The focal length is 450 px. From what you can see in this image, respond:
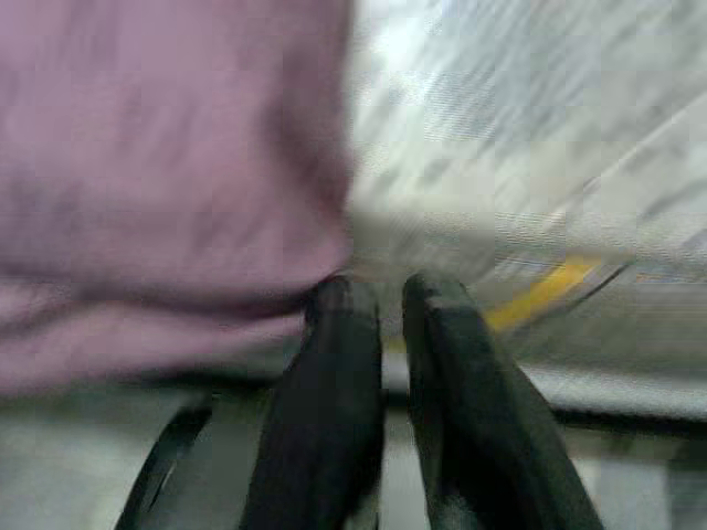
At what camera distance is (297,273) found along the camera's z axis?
3.83 inches

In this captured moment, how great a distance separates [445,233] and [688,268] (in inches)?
3.24

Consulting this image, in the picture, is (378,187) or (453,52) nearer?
(378,187)

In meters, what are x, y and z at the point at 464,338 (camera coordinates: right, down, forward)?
(0.016, 0.012, 0.066)

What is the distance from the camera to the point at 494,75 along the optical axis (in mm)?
163

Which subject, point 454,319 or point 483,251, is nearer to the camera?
point 454,319

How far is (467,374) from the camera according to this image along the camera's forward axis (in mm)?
60

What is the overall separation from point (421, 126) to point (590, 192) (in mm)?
61

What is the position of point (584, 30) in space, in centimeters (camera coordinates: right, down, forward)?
(8.9, -8.8, 17.4)

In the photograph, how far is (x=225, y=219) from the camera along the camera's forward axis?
0.293 feet

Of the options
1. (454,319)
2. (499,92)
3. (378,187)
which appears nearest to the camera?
(454,319)

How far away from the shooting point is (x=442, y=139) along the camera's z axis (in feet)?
0.501

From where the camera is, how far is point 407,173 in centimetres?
14.6

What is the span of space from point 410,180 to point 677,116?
104 mm

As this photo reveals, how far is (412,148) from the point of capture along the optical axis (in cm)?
15.0

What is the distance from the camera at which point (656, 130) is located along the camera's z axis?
16.1cm

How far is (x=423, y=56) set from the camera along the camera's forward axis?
16.3 cm

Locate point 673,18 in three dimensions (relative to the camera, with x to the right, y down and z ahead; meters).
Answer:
(0.126, -0.094, 0.179)

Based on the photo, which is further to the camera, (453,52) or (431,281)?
(453,52)

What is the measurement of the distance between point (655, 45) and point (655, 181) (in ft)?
0.195

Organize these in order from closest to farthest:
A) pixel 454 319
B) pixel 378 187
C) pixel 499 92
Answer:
pixel 454 319, pixel 378 187, pixel 499 92

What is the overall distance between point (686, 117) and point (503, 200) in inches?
3.13
